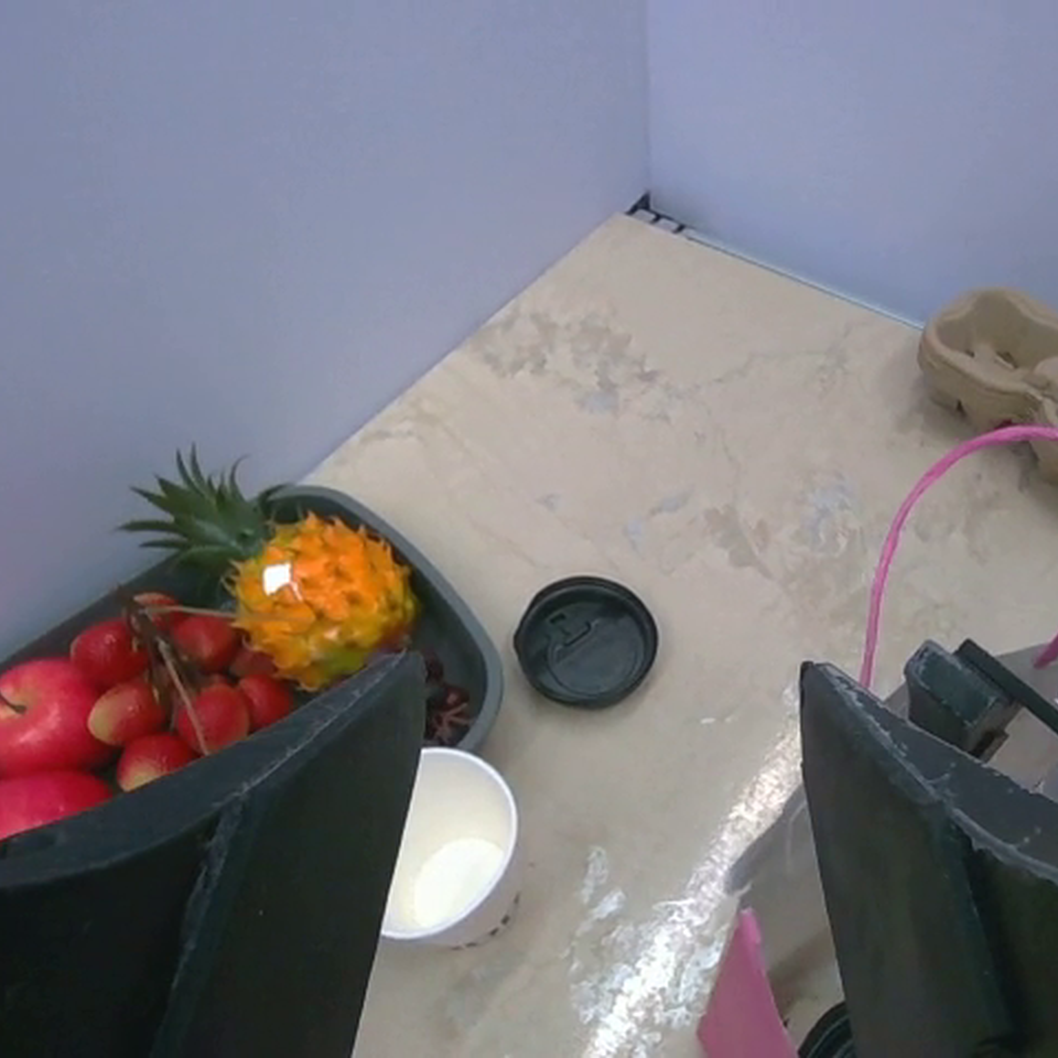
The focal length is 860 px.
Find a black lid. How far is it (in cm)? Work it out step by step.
Location: (585, 640)
Endpoints: (525, 611), (647, 672)
Size in pixels = √((647 - 525)² + (672 - 611)²) = 136 px
Real size ≈ 9.2 cm
Depth = focal length × real size / size in pixels = 860 × 9.2 / 136 = 58.2 cm
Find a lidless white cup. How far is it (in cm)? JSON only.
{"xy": [428, 909], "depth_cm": 42.6}
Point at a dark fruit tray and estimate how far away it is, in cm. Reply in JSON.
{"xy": [448, 638], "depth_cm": 56.5}
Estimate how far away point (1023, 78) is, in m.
0.63
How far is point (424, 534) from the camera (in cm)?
64.7
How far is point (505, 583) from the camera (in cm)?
62.0
